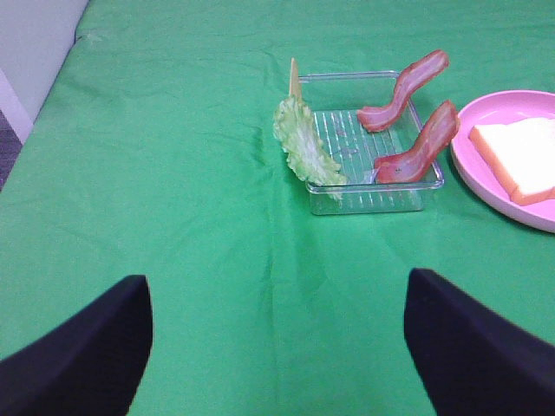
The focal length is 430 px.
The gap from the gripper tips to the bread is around 17.6 in.
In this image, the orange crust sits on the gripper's right.
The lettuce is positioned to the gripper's right.
